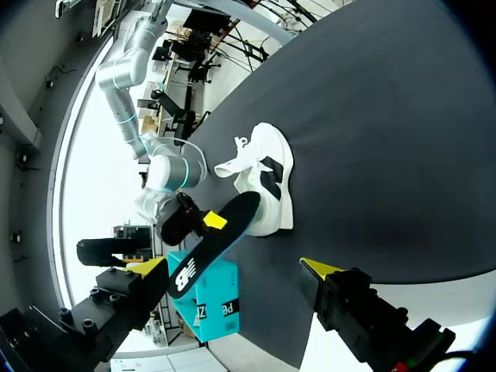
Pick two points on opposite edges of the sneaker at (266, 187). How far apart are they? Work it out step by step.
Real size ≈ 25.6 cm
Edges: (242, 138), (287, 229)
Size in pixels = √((287 - 242)² + (229 - 138)²) = 102 px
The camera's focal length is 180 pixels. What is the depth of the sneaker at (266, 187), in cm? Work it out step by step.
Distance = focal length × real size / size in pixels = 180 × 25.6 / 102 = 45.2 cm
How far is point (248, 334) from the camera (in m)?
0.505
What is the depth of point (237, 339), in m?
1.789
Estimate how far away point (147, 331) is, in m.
2.453
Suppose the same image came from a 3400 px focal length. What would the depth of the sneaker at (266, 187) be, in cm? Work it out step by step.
Distance = focal length × real size / size in pixels = 3400 × 25.6 / 102 = 853.3 cm
